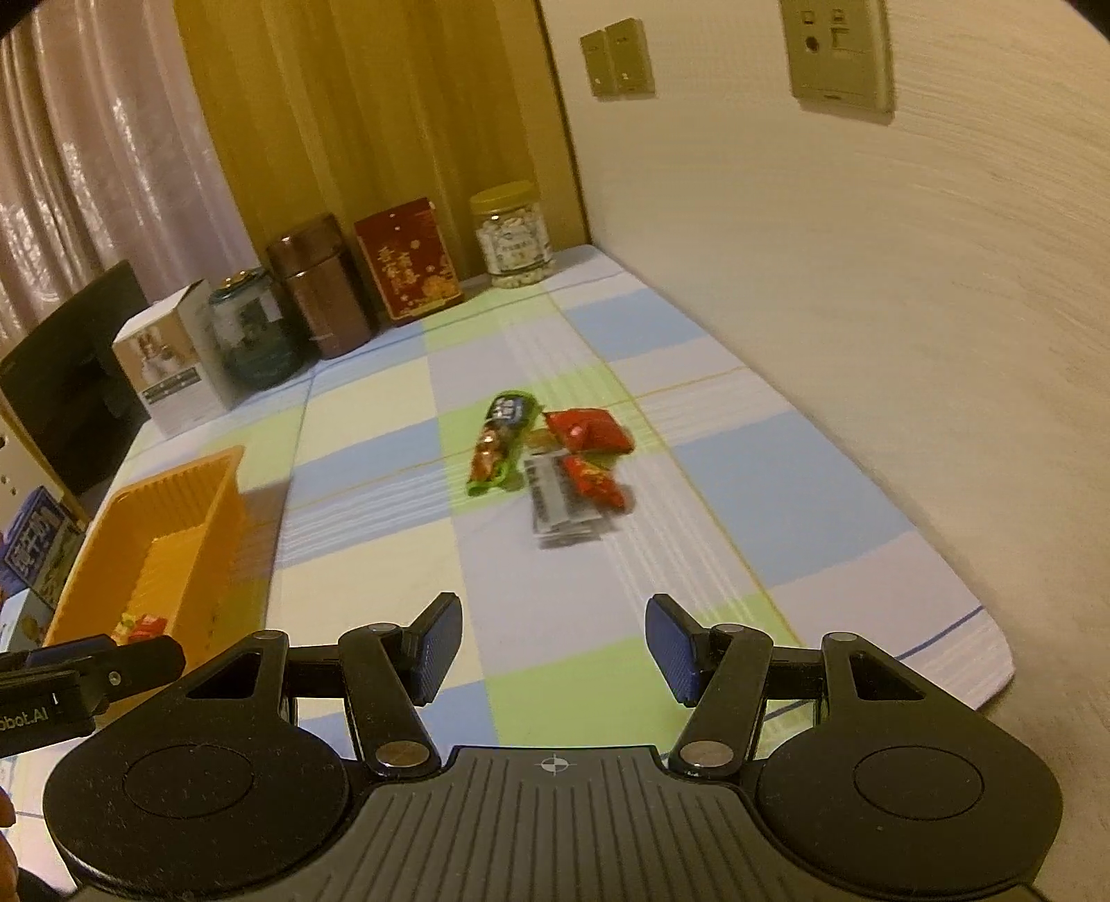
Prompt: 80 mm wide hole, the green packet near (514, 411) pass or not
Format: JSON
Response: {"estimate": true}

